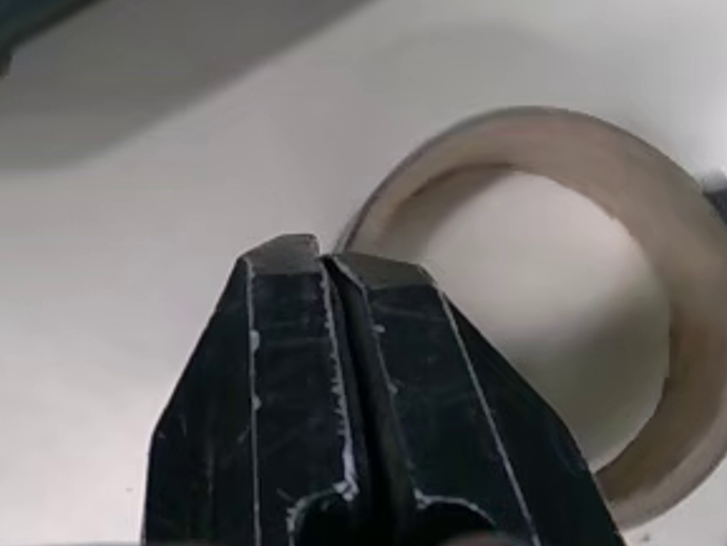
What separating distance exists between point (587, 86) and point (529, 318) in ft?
0.099

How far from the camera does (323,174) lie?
0.123 m

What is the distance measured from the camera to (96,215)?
0.388ft

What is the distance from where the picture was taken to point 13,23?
0.095 meters

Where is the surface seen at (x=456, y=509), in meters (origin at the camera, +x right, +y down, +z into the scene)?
(0.006, 0.015, 0.065)

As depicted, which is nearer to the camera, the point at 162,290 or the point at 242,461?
the point at 242,461

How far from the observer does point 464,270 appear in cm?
12.7

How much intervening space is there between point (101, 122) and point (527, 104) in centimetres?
5.3

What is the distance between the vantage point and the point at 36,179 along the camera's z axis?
0.118 metres

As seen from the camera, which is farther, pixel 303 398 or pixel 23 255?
pixel 23 255

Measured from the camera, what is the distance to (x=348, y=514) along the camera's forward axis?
0.065 meters

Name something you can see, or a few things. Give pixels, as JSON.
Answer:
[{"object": "ring", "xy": [715, 333]}]

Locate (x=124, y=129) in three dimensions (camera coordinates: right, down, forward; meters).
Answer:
(-0.029, -0.018, 0.120)

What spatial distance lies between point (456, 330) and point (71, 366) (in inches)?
1.84

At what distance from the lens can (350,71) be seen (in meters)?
0.125

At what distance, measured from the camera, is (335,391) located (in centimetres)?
7.7

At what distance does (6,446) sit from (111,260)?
25mm
